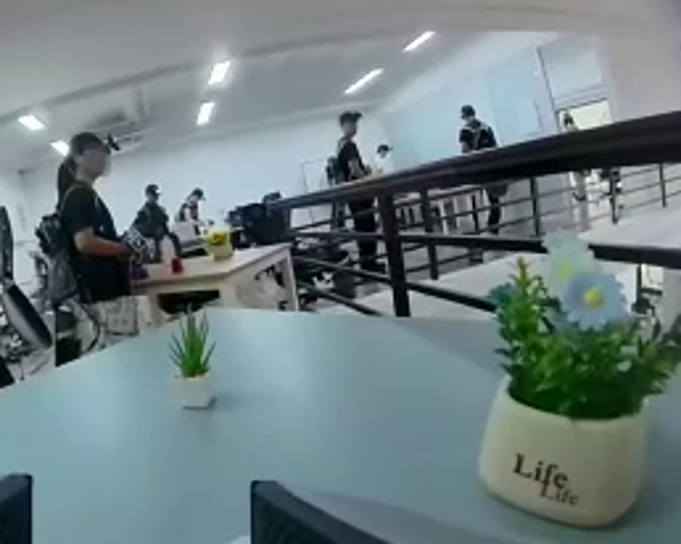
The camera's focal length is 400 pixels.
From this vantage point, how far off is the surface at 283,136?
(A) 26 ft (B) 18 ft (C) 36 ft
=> B
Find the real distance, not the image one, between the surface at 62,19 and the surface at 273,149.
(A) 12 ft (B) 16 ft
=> A
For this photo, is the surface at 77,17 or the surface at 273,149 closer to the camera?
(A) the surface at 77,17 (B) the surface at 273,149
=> A
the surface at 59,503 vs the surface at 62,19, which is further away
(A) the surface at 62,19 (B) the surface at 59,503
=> A
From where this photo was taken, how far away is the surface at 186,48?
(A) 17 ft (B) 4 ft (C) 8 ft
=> C
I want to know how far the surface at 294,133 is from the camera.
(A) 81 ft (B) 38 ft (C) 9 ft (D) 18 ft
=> D
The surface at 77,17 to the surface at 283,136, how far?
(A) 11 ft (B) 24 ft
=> A
